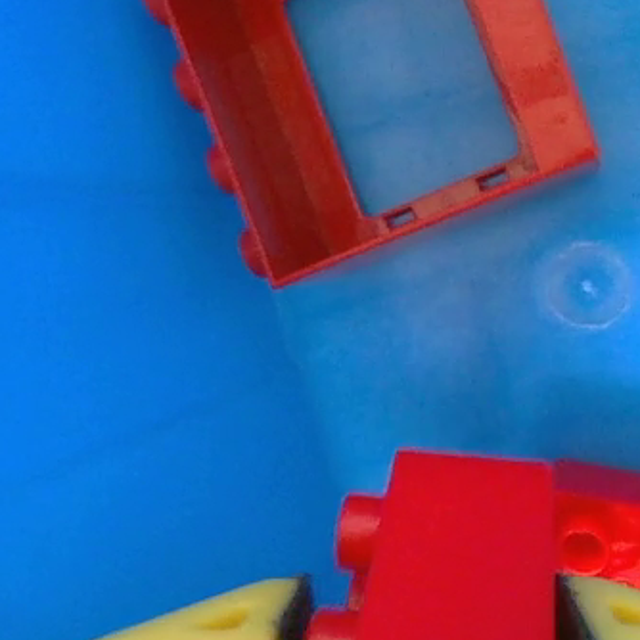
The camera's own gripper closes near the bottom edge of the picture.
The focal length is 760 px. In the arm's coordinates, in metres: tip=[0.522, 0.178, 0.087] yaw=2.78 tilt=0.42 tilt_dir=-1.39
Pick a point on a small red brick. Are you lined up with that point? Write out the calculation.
Small red brick: at (637, 533)
Where the gripper would land: (428, 618)
Offset right in the image: about 0.027 m
Offset up in the image: about -0.005 m, ignoring height (the point only appears above the landing spot because of the viewpoint)
Image right, in the arm's axes = (cos(yaw), sin(yaw)) = (cos(2.78), sin(2.78)) = (-0.935, 0.354)
Image up, in the arm's axes = (-sin(yaw), cos(yaw)) = (-0.354, -0.935)
Move = offset right * image right + offset up * image up = 0.027 * (-0.935, 0.354) + (-0.005) * (-0.354, -0.935) = (-0.023, 0.014) m
Goal = tip + move = (0.522, 0.178) + (-0.023, 0.014) = (0.499, 0.192) m
Length of the move = sqrt((-0.023)^2 + 0.014^2) = 0.027 m
Lined up (within 0.02 m)? 0.027 >= 0.02, so no
